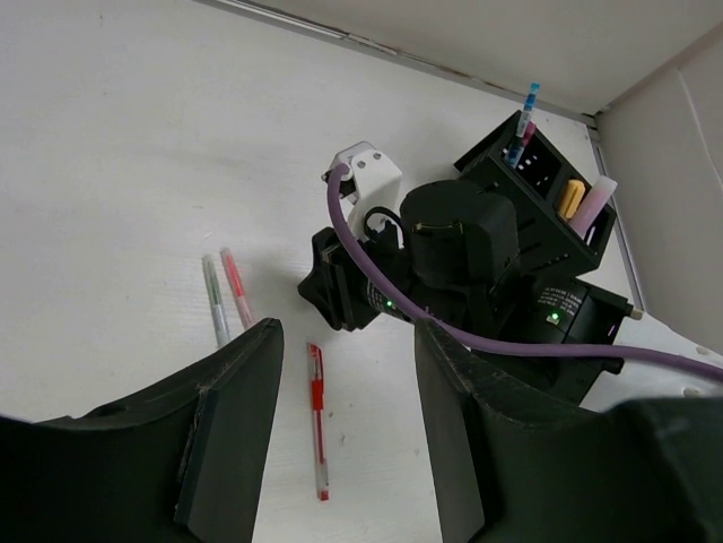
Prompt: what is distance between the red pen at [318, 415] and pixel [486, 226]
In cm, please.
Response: About 27.4 centimeters.

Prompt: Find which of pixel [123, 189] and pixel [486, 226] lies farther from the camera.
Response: Pixel [123, 189].

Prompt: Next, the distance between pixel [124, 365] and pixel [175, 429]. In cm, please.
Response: About 36.6 centimeters.

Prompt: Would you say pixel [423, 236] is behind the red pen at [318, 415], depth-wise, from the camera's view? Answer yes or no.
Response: No.

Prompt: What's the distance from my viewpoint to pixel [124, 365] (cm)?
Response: About 38.1 centimeters.

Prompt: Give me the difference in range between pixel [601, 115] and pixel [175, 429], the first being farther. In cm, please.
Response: About 82.4 centimeters.

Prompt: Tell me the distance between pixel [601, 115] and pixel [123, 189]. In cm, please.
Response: About 88.8 centimeters.

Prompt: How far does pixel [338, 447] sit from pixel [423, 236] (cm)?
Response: About 26.5 centimeters.

